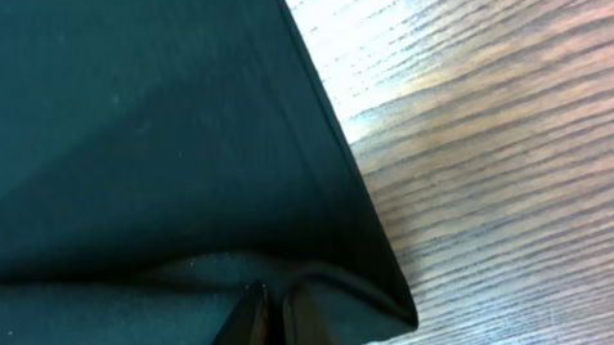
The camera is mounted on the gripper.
1. I need the depth offset of the point at 50,269 relative to the point at 551,196, please. I need it in centimetres.
4.5 cm
2. I need the depth offset of the point at 77,89 relative to the point at 569,107, please. I need it in centimetres.
3.3 cm
